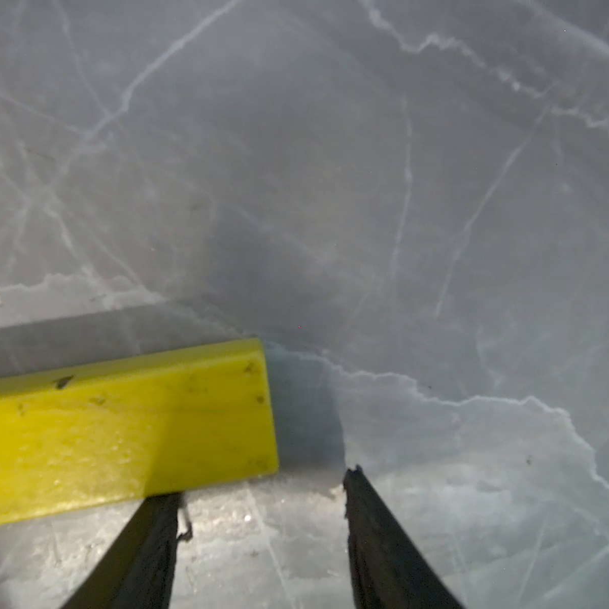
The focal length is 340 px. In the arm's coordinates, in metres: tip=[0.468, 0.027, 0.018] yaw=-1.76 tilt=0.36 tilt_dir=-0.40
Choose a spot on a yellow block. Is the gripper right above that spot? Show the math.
Yellow block: at (70, 443)
Spot straight below the gripper: (264, 477)
Gap right in the image ≈ -0.047 m
Gap up in the image ≈ 0.021 m
Image right, in the arm's axes = (cos(yaw), sin(yaw)) = (cos(-1.76), sin(-1.76)) = (-0.188, -0.982)
Image up, in the arm's axes = (-sin(yaw), cos(yaw)) = (0.982, -0.188)
Move = gap right * image right + gap up * image up = -0.047 * (-0.188, -0.982) + 0.021 * (0.982, -0.188) = (0.029, 0.042) m
New position = tip + move = (0.468, 0.027) + (0.029, 0.042) = (0.497, 0.069) m
Length of the move = sqrt(0.029^2 + 0.042^2) = 0.051 m
Lined up (within 0.02 m)? 0.051 >= 0.02, so no
